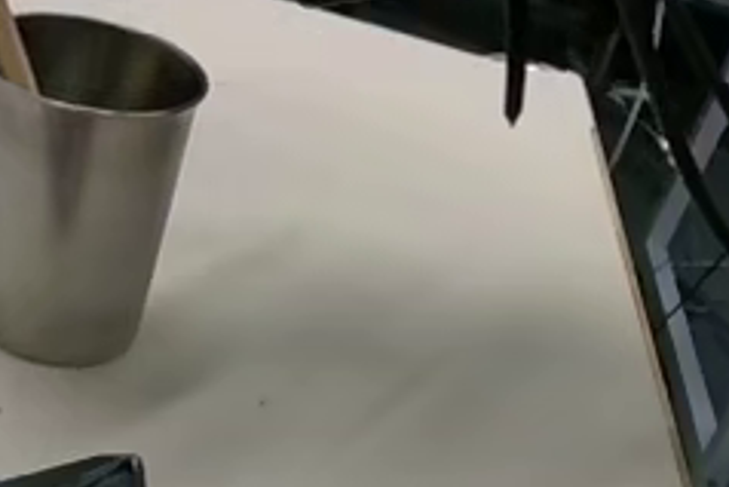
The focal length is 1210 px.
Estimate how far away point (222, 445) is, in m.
0.343
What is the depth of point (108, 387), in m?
0.348
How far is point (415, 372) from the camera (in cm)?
39.9
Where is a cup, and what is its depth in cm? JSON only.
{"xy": [84, 151], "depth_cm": 31.3}
